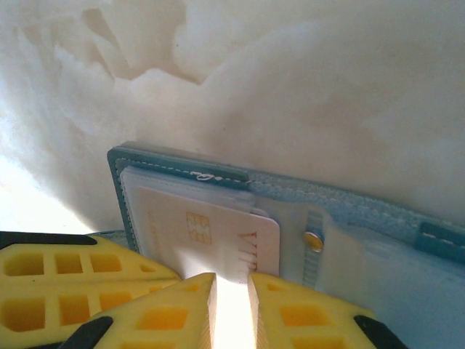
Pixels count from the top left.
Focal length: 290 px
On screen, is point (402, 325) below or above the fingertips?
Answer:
below
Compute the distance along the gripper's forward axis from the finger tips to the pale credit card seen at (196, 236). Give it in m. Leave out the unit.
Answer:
0.009
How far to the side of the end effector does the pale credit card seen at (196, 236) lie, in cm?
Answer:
left by 1.3
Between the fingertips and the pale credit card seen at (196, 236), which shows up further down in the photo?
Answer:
the fingertips
